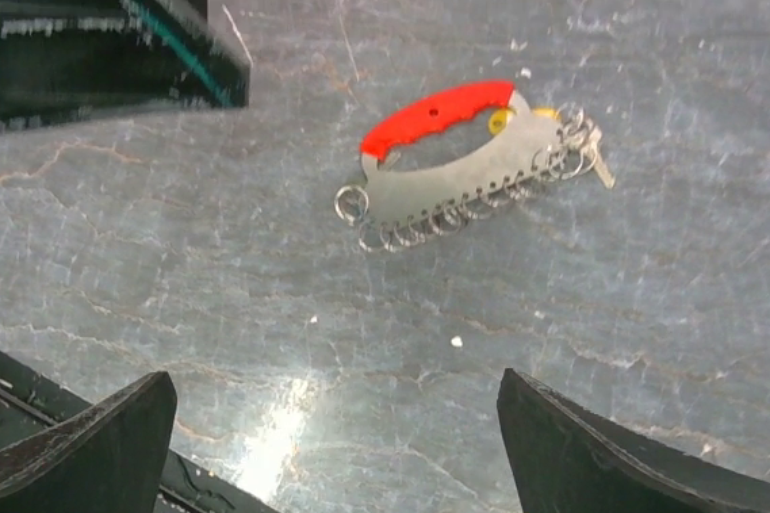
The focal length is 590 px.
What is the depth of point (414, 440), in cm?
37.3
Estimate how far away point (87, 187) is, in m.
0.469
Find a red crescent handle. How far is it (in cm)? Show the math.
Pixel: (454, 106)
Opposite edges: (361, 148), (510, 82)
Apparent size = sqrt((510 - 361)^2 + (148 - 82)^2) = 163 px
True size ≈ 11.6 cm
Distance from the camera = focal length * true size / apparent size = 590 * 11.6 / 163 = 42.0 cm
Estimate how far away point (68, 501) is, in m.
0.092
